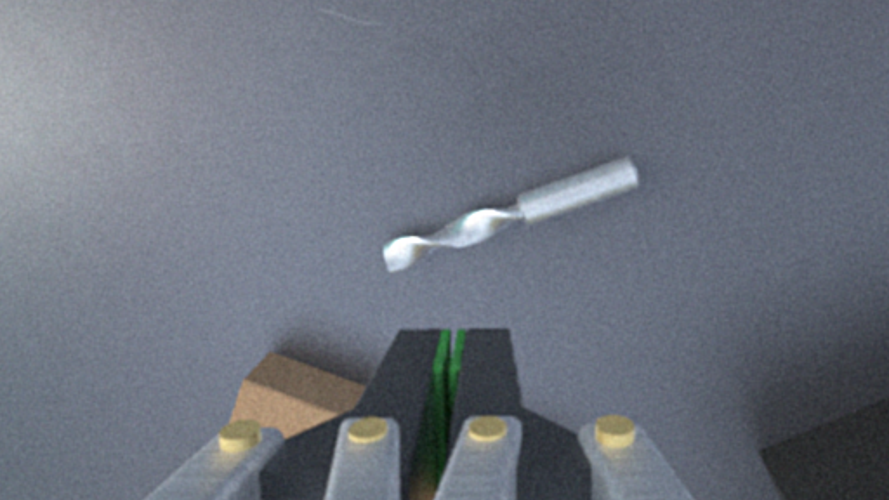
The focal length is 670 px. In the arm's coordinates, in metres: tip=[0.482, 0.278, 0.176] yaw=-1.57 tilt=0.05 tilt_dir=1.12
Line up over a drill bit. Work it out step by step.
Drill bit: at (526, 209)
Spot straight below the gripper: (496, 228)
Gap right in the image ≈ 0.011 m
Gap up in the image ≈ 0.008 m
Image right, in the arm's axes = (cos(yaw), sin(yaw)) = (cos(-1.57), sin(-1.57)) = (0.001, -1.000)
Image up, in the arm's axes = (-sin(yaw), cos(yaw)) = (1.000, 0.001)
Move = gap right · image right + gap up · image up = 0.011 · (0.001, -1.000) + 0.008 · (1.000, 0.001) = (0.008, -0.011) m
Goal = tip + move = (0.482, 0.278) + (0.008, -0.011) = (0.490, 0.267) m
Distance to move = √(0.008² + (-0.011)²) = 0.014 m
Lined up already (within 0.02 m)? 0.014 < 0.02, so yes
